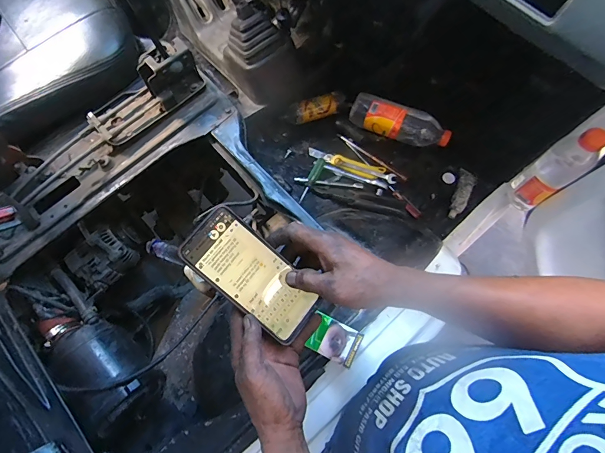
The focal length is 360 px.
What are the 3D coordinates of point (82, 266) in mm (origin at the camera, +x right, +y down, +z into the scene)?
(-452, 82, 703)

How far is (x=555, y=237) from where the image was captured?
0.79m

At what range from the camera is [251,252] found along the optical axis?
41.3 cm

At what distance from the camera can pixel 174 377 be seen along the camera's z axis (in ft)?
2.51

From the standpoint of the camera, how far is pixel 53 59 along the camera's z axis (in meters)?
0.64

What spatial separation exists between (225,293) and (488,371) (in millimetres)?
256

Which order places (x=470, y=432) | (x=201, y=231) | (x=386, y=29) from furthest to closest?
1. (x=386, y=29)
2. (x=201, y=231)
3. (x=470, y=432)

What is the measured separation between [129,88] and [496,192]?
85.8 centimetres

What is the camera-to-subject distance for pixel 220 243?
40.2cm

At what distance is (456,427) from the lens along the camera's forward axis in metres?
0.29

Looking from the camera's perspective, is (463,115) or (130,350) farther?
(463,115)

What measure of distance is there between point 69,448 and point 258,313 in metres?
0.40

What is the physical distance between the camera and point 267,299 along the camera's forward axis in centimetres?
41.3

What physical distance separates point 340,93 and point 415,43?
0.691ft

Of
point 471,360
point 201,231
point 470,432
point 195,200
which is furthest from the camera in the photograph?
point 195,200

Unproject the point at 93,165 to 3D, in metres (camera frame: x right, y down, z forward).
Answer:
(-0.391, -0.114, 0.639)

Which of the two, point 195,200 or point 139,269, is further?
point 195,200

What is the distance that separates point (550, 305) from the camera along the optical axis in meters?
0.38

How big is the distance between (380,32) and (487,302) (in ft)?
2.30

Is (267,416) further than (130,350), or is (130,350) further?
(130,350)

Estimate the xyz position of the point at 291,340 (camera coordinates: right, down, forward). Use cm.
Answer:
(-1.4, 13.3, 42.4)

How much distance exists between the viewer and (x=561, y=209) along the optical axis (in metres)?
0.80

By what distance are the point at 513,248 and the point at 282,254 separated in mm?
1361
